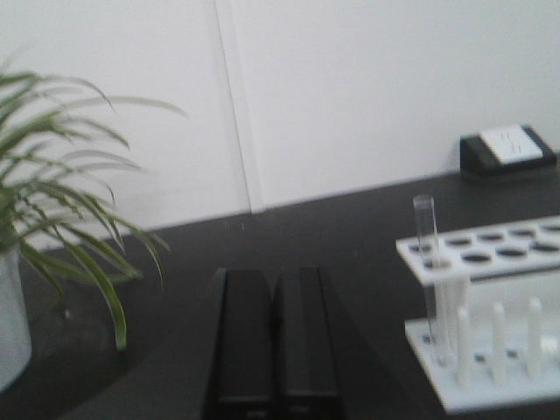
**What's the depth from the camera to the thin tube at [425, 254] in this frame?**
358 millimetres

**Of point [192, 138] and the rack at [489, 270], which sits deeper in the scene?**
point [192, 138]

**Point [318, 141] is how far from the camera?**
844 millimetres

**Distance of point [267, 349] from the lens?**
87 millimetres

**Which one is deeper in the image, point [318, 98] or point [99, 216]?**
point [318, 98]

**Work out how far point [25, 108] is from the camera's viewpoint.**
747 millimetres

